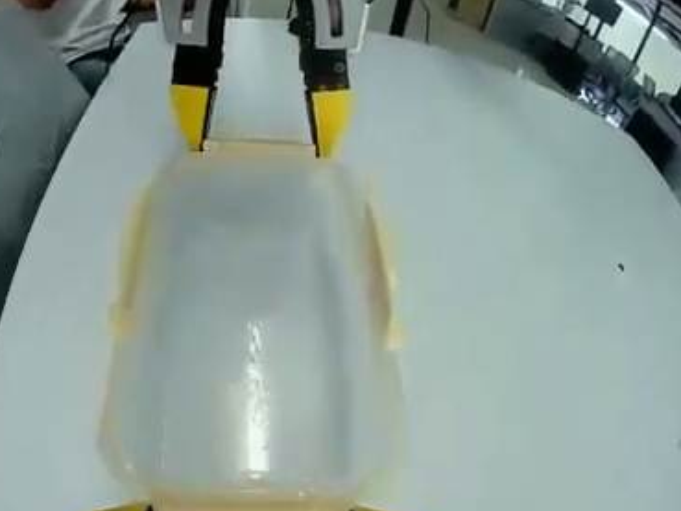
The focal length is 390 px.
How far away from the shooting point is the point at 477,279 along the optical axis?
29.5 centimetres

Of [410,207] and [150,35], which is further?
[150,35]

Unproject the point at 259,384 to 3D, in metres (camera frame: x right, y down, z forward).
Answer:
(-0.035, 0.058, 0.164)

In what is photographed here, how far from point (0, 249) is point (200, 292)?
189mm

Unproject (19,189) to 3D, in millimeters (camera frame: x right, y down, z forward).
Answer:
(-261, -70, 243)

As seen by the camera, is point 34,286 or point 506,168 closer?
point 34,286

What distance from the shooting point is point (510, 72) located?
70.0cm

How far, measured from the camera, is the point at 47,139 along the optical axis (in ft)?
0.93

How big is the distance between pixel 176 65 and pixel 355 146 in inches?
8.14

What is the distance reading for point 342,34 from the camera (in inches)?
7.04

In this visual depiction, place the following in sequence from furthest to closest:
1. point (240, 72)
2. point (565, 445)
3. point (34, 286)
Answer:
point (240, 72), point (565, 445), point (34, 286)

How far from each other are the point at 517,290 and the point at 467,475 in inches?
6.25

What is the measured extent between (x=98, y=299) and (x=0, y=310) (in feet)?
0.31

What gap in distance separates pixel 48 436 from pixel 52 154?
0.27 metres

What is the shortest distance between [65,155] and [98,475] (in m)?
0.28

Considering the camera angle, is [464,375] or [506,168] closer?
[464,375]

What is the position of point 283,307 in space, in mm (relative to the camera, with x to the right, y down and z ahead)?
(-27, 25, 185)

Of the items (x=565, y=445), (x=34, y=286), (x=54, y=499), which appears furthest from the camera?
(x=565, y=445)

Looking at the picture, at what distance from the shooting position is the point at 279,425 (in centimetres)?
15.8

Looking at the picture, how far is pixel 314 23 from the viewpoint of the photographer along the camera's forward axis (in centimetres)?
17.4

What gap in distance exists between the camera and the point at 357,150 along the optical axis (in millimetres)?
357

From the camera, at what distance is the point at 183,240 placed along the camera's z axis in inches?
7.64

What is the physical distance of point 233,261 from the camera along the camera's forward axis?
192 mm
